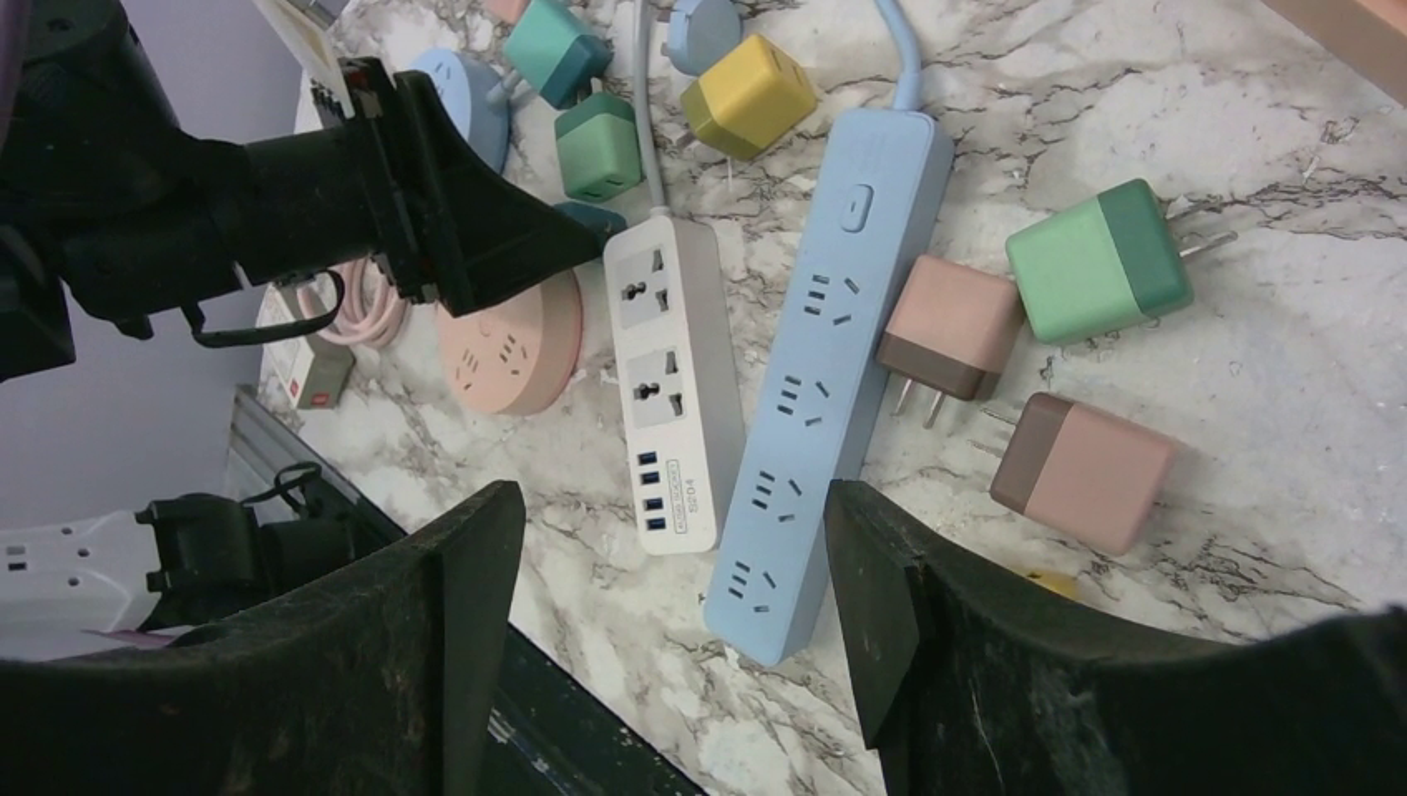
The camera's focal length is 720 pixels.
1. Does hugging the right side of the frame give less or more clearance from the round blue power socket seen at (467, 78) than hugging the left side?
more
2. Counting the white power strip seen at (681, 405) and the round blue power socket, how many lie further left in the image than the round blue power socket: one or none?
none
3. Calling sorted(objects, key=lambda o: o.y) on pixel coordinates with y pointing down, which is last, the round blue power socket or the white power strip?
the white power strip
